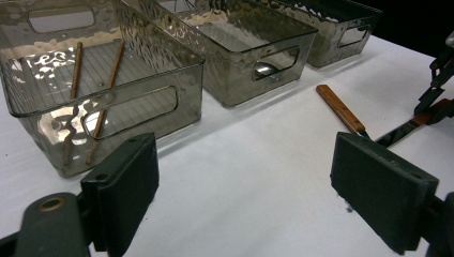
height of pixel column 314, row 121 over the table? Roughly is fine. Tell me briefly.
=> Pixel column 314, row 121 is 0 cm above the table.
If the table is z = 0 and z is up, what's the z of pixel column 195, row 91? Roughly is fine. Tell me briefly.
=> Measured up from the table, pixel column 195, row 91 is at 5 cm.
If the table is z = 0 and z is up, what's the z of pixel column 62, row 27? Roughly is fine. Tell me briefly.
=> Pixel column 62, row 27 is 3 cm above the table.
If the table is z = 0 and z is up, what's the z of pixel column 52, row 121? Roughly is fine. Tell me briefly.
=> Measured up from the table, pixel column 52, row 121 is at 7 cm.
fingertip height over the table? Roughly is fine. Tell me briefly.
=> The fingertips are 10 cm off the table.
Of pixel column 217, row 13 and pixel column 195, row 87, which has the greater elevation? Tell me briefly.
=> Of pixel column 217, row 13 and pixel column 195, row 87, pixel column 195, row 87 is higher.
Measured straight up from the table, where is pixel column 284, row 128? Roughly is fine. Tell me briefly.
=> Pixel column 284, row 128 is 0 cm above the table.
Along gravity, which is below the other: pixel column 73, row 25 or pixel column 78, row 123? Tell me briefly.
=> The one that's lower is pixel column 73, row 25.
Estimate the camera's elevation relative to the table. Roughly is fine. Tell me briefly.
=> The lens's height over the table is 18 cm.
